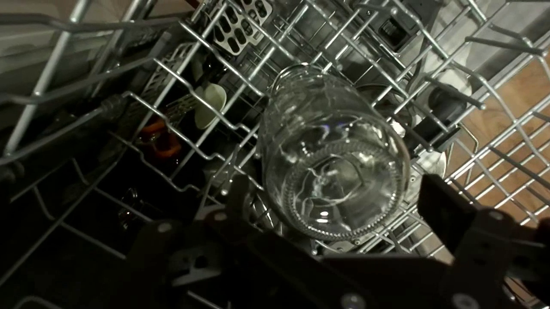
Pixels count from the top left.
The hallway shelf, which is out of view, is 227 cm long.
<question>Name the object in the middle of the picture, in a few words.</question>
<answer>an upside-down clear glass jar</answer>
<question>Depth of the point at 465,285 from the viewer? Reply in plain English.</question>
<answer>Roughly 7.4 cm from the viewpoint.</answer>
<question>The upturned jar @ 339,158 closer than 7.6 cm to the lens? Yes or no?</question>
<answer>no</answer>
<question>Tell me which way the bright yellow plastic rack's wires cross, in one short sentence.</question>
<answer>The rack isn't bright yellow plastic; it's a grey wire rack whose wires cross in a grid.</answer>
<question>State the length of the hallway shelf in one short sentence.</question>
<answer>The hallway shelf is 227 cm long.</answer>
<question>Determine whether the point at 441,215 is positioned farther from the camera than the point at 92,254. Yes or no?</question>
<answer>no</answer>
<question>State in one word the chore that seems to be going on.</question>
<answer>Dishwashing</answer>
